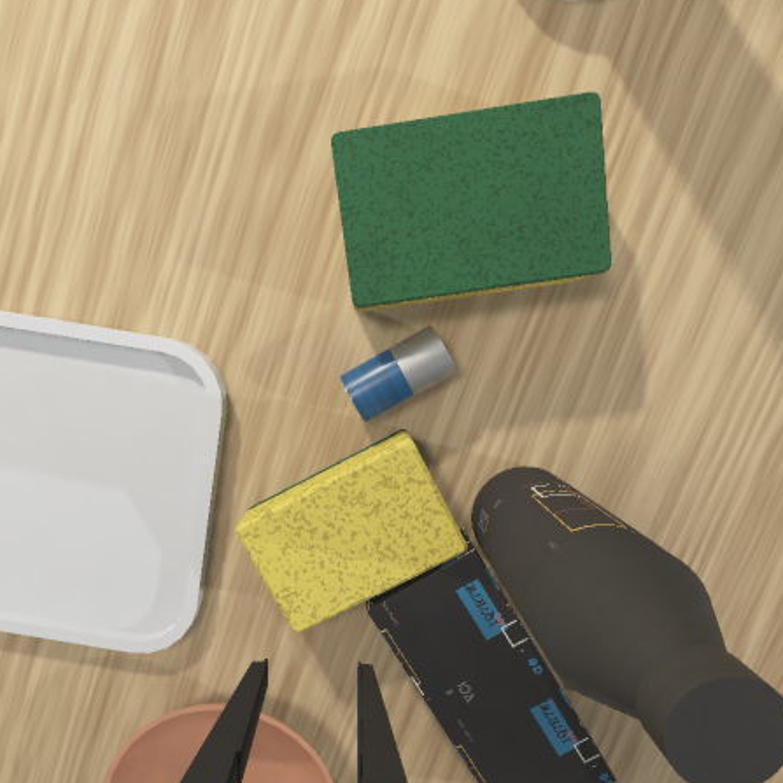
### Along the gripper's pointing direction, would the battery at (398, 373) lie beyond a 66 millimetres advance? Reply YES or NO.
YES.

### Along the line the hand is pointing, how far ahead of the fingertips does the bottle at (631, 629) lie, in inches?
Still 0.2 inches.

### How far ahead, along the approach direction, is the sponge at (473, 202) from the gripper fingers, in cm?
9.9 centimetres in the pointing direction.

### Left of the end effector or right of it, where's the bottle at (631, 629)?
Confirmed: right.

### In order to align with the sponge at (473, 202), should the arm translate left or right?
Right, judging by the image.

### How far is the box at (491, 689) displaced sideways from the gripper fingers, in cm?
It comes to 7.8 centimetres right.

